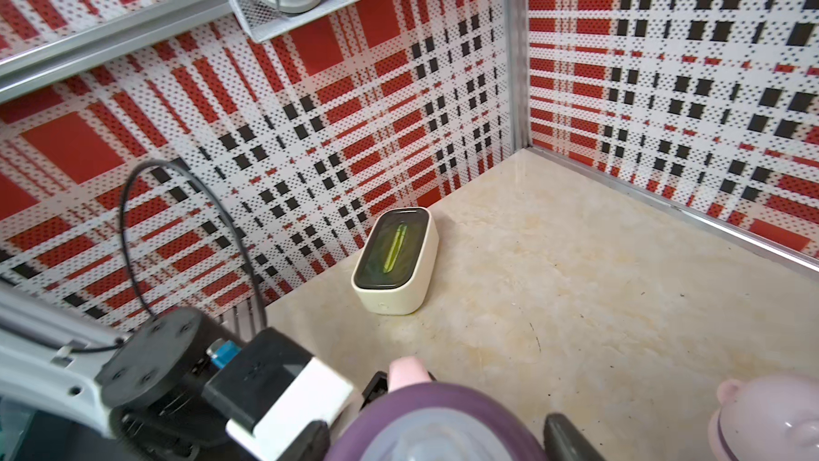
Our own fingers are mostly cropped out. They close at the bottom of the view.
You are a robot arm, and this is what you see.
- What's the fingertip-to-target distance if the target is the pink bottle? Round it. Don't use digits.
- Twenty-four centimetres.
